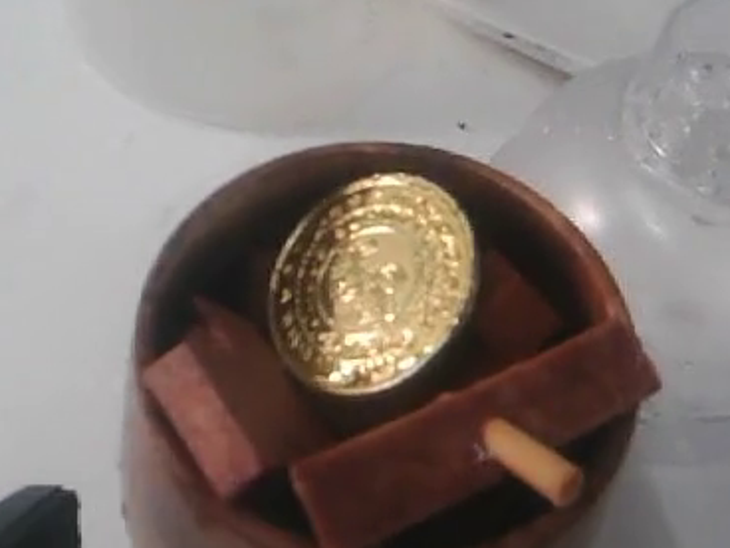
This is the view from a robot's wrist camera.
depth of the gold coin at (375,280) = 4.8 inches
Euclidean the gold coin at (375,280)–the surface at (30,408) = 4.2 inches
the surface at (330,292) distance from lens = 4.8 inches
the surface at (30,408) distance from viewpoint = 7.9 inches
viewer distance to the surface at (296,72) = 9.5 inches
